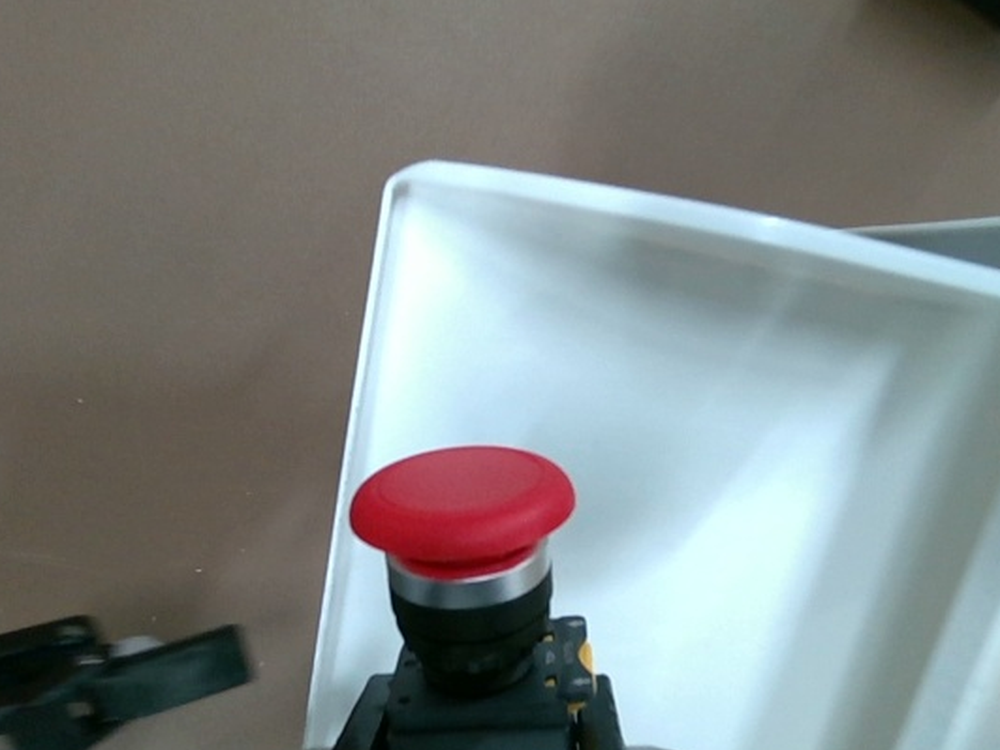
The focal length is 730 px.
Operator: what depth is the red cap at
Answer in centimetres. Format: JSON
Robot: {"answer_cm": 12.2}
Operator: How much is the width of the red cap (centimetres)? Format: JSON
Robot: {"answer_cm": 3.8}
